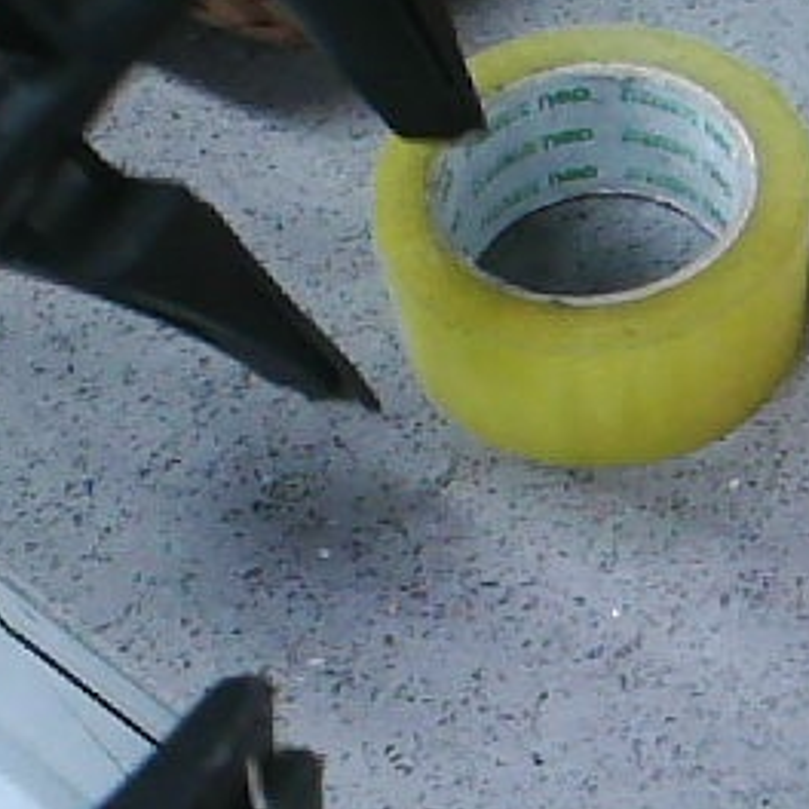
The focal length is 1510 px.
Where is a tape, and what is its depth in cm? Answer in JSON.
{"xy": [641, 375], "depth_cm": 34.8}
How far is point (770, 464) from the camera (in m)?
0.37
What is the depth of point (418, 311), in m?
0.36
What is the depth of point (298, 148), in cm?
45.5
